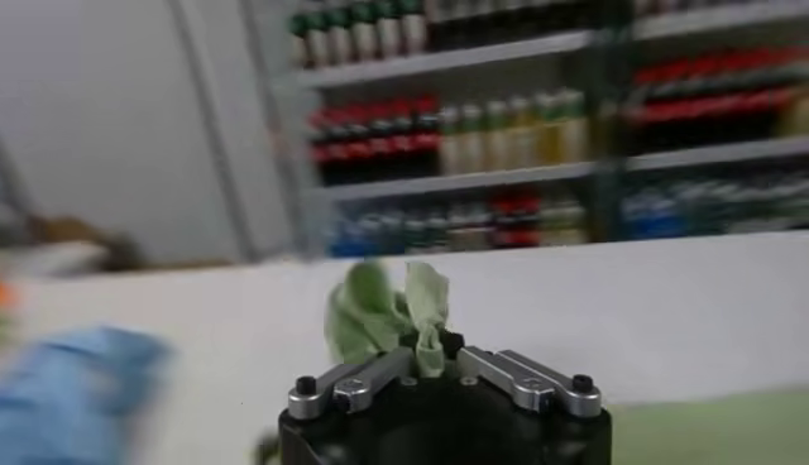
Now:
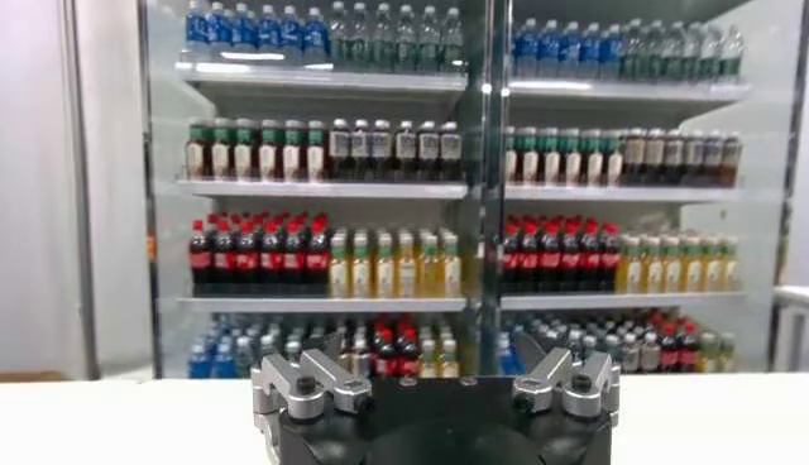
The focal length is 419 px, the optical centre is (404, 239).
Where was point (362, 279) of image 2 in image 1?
[476, 154]
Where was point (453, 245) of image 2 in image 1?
[575, 105]
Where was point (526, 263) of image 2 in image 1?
[660, 115]
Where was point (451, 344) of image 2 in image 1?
[575, 211]
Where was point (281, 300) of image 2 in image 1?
[399, 182]
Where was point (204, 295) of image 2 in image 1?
[329, 185]
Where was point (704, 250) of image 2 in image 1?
out of view
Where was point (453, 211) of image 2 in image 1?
[570, 65]
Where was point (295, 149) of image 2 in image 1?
[391, 22]
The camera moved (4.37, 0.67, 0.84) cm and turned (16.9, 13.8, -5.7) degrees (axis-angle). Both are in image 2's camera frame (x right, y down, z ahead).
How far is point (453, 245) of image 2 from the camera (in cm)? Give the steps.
Same point in image 1: (575, 105)
Lens distortion: small
With the camera's turn undone = (575, 105) rotated by (-16.9, -13.8, 5.7) degrees = (466, 248)
Disparity in x = 466 - 453 = 13 px
Pixels from centre = 466 - 404 = 62 px
Depth = (focal length × move right - pixels from centre × move ahead) / disparity = (419 × 4.37 - 62 × 0.84) / 13 = (1831.03 - 52.08) / 13 = 1778.95 / 13 = 136.8 cm
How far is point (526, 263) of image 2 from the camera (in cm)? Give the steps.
Same point in image 1: (660, 115)
Lens distortion: small
With the camera's turn undone = (660, 115) rotated by (-16.9, -13.8, 5.7) degrees = (535, 266)
Disparity in x = 535 - 526 = 9 px, too small to triangulate
Depth by eye ≈ 137.5 cm
